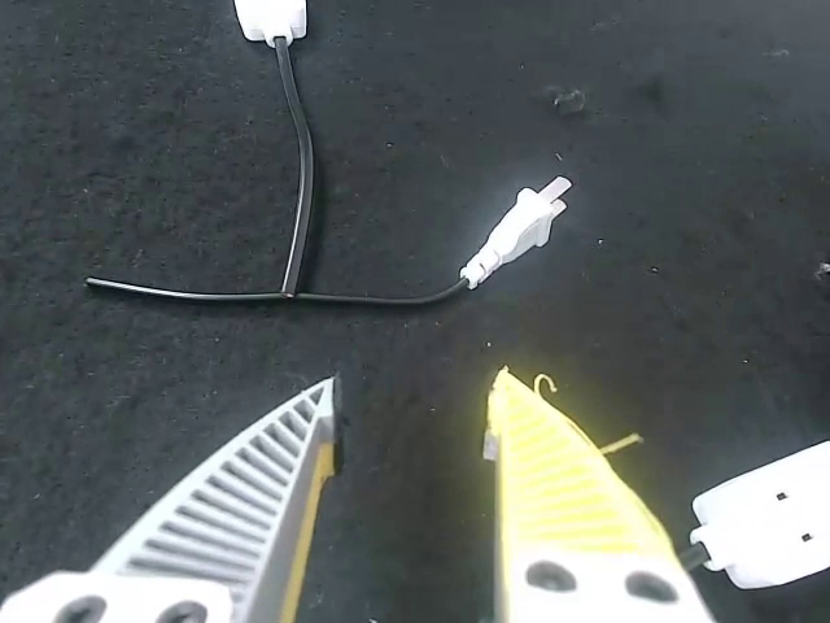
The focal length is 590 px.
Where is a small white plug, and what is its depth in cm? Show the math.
Location: (523, 230)
Edges: (487, 277), (562, 178)
Size in pixels = √((562 − 487)² + (277 − 178)²) = 124 px
Actual size ≈ 4.7 cm
Depth = focal length × actual size ÷ size in pixels = 590 × 4.7 ÷ 124 = 22.4 cm
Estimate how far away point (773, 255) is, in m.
0.243
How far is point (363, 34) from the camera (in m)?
0.284
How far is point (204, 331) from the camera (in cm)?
19.3
